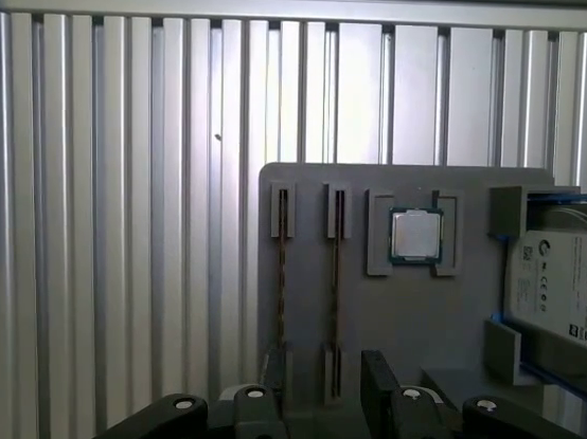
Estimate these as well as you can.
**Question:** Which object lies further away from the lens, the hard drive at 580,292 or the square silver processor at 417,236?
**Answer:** the square silver processor

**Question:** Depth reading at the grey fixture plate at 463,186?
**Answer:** 28.7 cm

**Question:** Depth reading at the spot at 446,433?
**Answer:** 9.0 cm

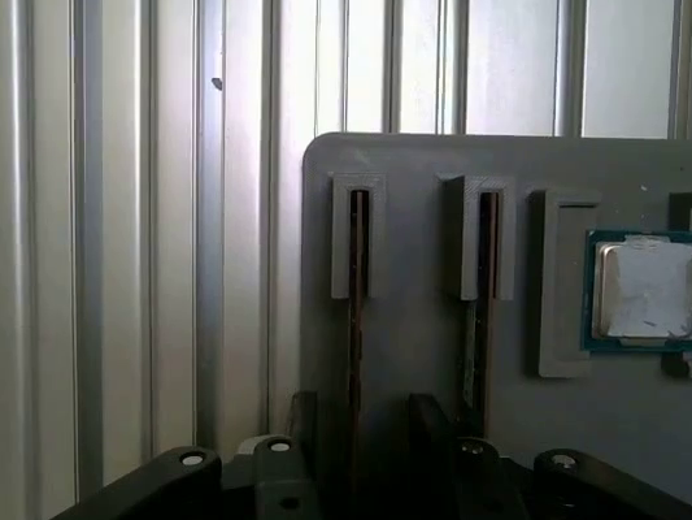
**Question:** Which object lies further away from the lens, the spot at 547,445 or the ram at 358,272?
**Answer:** the spot at 547,445

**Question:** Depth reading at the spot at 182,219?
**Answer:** 16.7 cm

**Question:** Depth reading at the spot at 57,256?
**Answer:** 16.5 cm

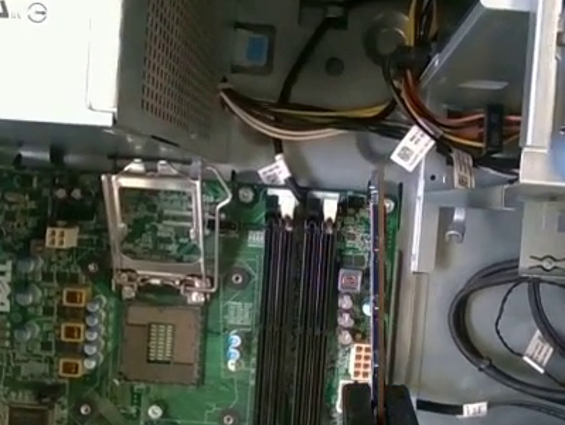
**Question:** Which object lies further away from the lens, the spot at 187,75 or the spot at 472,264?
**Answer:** the spot at 472,264

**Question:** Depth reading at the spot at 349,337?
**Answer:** 27.6 cm

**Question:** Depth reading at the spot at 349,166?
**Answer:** 29.6 cm

